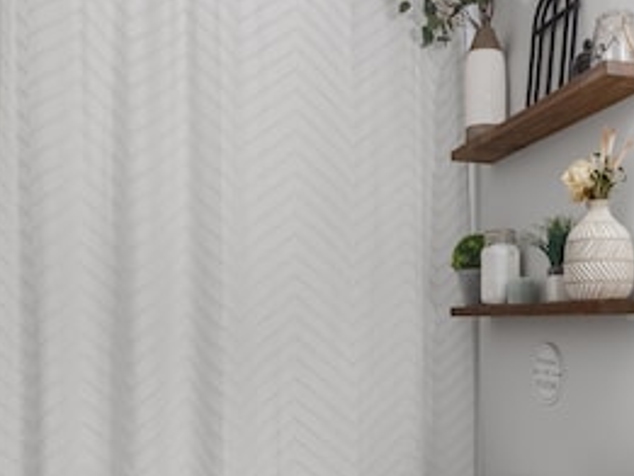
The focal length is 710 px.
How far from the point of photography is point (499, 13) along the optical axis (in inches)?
84.3

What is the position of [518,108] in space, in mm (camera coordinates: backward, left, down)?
(-1994, -575, -366)

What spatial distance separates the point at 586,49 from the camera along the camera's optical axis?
4.89 feet

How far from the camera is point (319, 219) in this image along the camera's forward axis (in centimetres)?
210

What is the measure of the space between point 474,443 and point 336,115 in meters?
1.08

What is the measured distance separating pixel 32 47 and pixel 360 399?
4.02 feet

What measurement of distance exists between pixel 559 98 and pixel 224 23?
100cm

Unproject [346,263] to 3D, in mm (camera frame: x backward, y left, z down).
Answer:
(-2103, -96, 79)

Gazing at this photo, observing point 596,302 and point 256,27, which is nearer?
point 596,302

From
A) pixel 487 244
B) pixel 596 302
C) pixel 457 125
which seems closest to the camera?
pixel 596 302

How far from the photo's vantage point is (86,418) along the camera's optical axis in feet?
6.39

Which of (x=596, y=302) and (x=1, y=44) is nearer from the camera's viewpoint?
(x=596, y=302)

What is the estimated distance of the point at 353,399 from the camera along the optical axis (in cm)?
206

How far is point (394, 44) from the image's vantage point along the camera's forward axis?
7.27ft

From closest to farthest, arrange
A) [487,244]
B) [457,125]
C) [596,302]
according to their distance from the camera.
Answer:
[596,302], [487,244], [457,125]

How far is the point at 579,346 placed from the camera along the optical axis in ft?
5.28

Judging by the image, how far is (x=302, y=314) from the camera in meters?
2.06

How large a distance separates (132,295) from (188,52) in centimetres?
67

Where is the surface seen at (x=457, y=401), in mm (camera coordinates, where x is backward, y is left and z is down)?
(-2136, -440, 511)

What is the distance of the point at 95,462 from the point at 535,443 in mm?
1153

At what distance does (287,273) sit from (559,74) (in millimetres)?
909

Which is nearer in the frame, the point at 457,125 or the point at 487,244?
the point at 487,244

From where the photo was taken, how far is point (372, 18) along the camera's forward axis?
2220 mm
